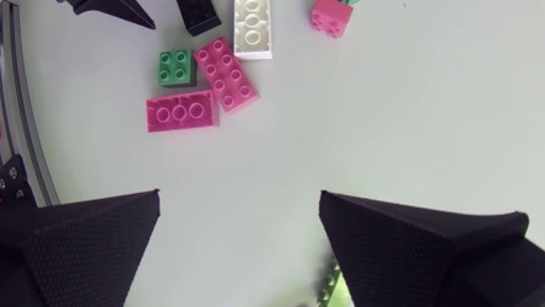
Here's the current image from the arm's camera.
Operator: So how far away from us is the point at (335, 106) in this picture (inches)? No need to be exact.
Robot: Approx. 9 in
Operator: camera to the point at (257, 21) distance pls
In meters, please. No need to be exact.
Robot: Approx. 0.22 m
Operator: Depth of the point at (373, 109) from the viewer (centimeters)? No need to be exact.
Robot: Approx. 24 cm
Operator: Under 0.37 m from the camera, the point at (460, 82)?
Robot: Yes
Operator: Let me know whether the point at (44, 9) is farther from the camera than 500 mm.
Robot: No
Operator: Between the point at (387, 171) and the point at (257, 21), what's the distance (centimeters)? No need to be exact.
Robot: Approx. 18 cm
